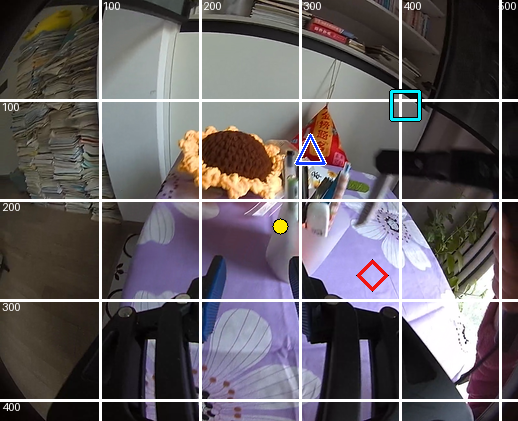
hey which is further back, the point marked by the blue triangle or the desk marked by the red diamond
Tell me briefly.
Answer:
The more distant is the point marked by the blue triangle.
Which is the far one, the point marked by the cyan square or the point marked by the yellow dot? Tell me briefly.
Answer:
The point marked by the cyan square.
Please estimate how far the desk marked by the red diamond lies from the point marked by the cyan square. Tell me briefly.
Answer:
Best guess: 746 mm.
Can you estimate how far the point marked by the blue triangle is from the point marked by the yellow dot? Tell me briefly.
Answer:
Around 414 mm, point to point.
